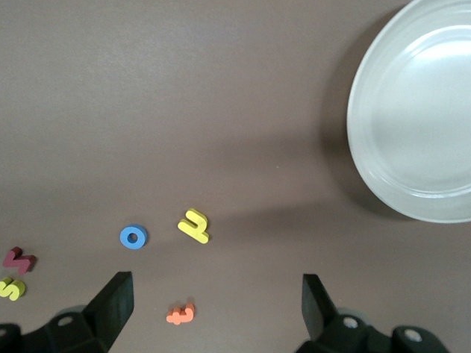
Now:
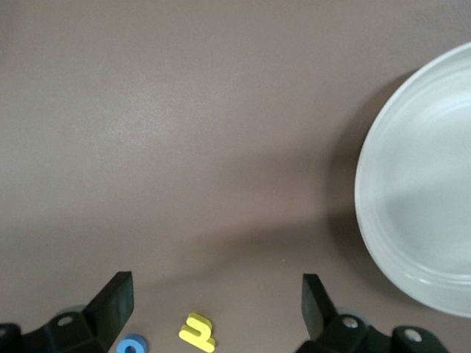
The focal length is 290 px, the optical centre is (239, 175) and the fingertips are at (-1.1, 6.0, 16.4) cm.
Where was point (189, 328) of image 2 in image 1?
[188, 220]
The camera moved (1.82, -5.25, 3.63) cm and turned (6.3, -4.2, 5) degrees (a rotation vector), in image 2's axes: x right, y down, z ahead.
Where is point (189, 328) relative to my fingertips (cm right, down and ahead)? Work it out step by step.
Match in image 1: (188, 220)
Lens distortion: small
With the camera's turn undone = (188, 220) rotated by (-6.3, 4.2, -5) degrees = (214, 256)
Parallax in y = 256 - 328 = -72 px
Pixels from centre = 256 - 175 = 81 px
Depth = (focal length · move down - pixels from centre · move ahead) / parallax = (290 · (-5.25) - 81 · 3.63) / (-72) = (-1522.5 - 294.03) / (-72) = -1816.53 / (-72) = 25.2 cm
Right of the camera ≈ -4.3 cm
Down from the camera ≈ 13.5 cm
Offset = (right, down, depth) - fingertips = (-4.3, 13.5, 25.2) - (-1.1, 6.0, 16.4) = (-3.2, 7.5, 8.8) cm
Would the fingertips close on that exact spot? no
